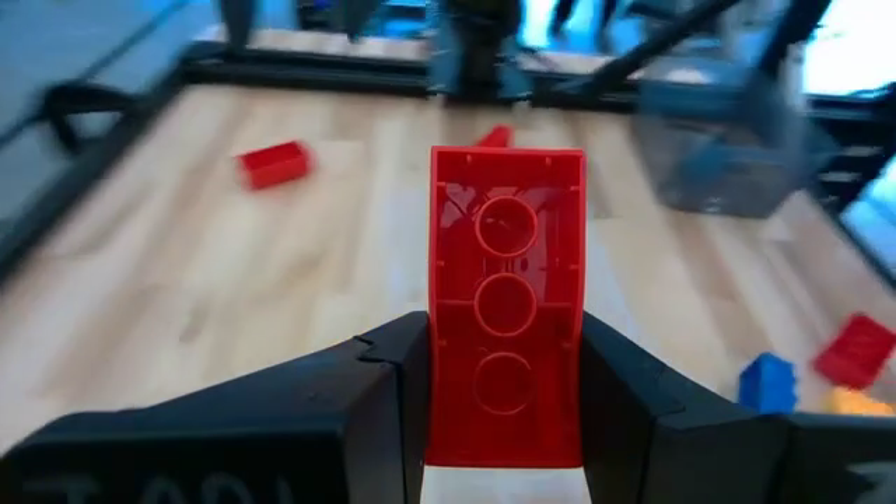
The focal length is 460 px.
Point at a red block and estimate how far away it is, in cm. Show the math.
Position in the image: (506, 191)
Opposite edges: (502, 467), (509, 149)
Size in the image = √((509 − 502)² + (467 − 149)²) = 318 px
True size ≈ 6.6 cm
Depth = focal length × true size / size in the image = 460 × 6.6 / 318 = 9.5 cm
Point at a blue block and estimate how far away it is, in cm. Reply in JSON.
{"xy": [766, 394], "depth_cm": 28.7}
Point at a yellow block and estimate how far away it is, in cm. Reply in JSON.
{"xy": [850, 403], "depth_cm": 29.9}
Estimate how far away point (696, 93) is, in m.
0.558
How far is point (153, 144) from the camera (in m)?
0.470
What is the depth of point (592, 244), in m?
0.418
